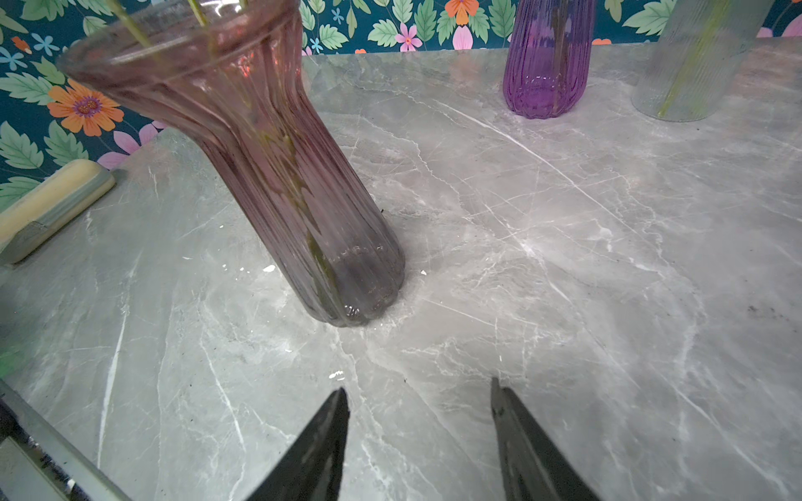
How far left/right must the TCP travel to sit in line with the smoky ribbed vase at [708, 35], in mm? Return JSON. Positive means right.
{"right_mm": 301}
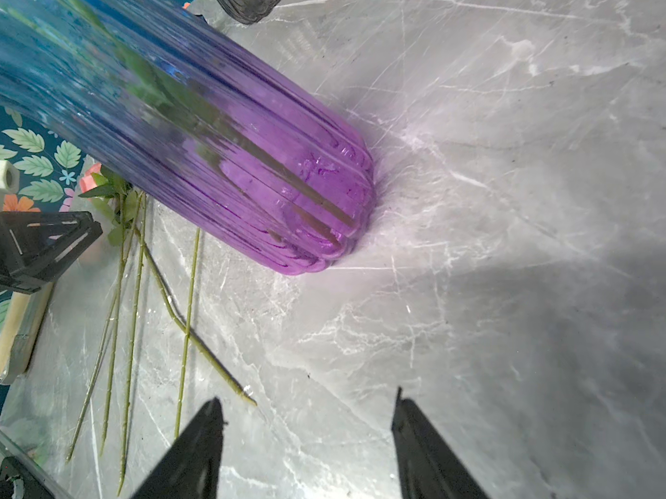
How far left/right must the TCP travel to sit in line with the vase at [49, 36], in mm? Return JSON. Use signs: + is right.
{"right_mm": -98}
